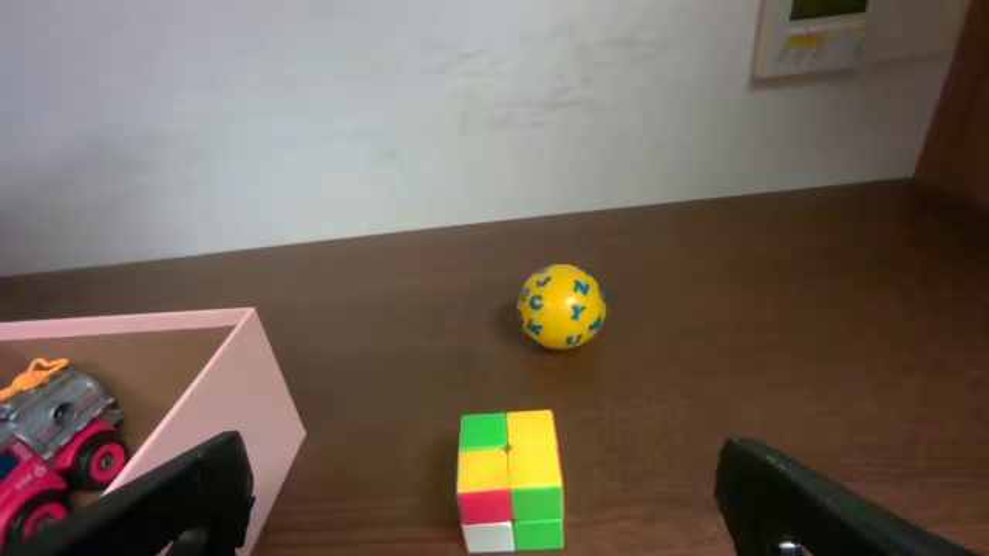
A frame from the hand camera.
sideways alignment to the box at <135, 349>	21 centimetres left
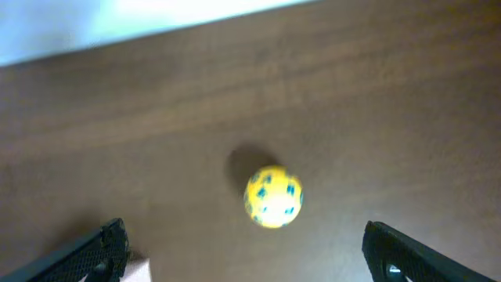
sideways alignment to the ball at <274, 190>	3 centimetres right
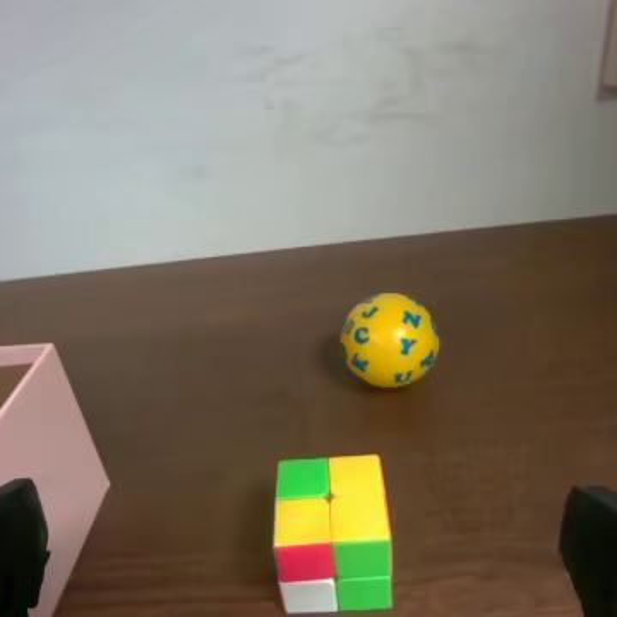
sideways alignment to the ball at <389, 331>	5 centimetres right
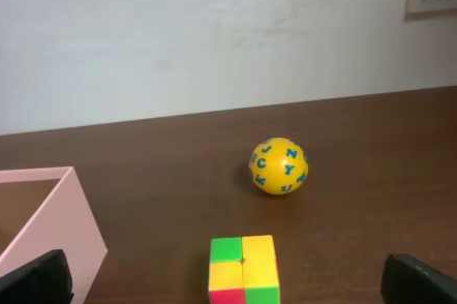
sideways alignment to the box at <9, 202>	20 centimetres left
